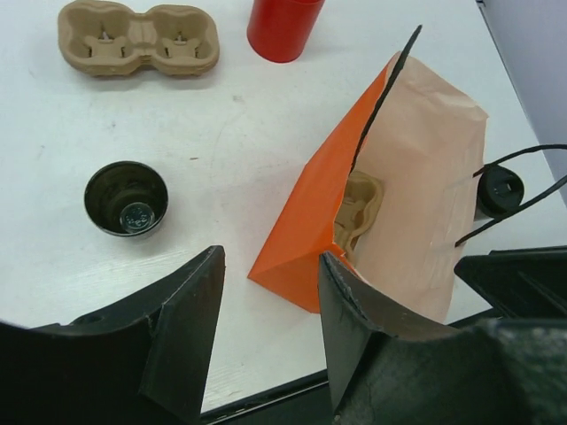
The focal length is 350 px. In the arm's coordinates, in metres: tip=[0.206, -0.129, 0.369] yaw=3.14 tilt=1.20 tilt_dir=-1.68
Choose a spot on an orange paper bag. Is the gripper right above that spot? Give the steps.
Orange paper bag: at (418, 145)
Going straight down, the gripper lands at: (209, 302)
Error right in the image ≈ 0.215 m
Error up in the image ≈ 0.174 m
Image right, in the arm's axes = (cos(yaw), sin(yaw)) = (cos(3.14), sin(3.14)) = (-1.000, 0.002)
Image up, in the arm's axes = (-sin(yaw), cos(yaw)) = (-0.002, -1.000)
Move = error right × image right + error up × image up = 0.215 × (-1.000, 0.002) + 0.174 × (-0.002, -1.000) = (-0.215, -0.174) m
New position = tip + move = (0.206, -0.129) + (-0.215, -0.174) = (-0.009, -0.303) m
Length of the move = √((-0.215)² + (-0.174)²) = 0.277 m
Lined up (within 0.02 m)? 0.277 ≥ 0.02, so no
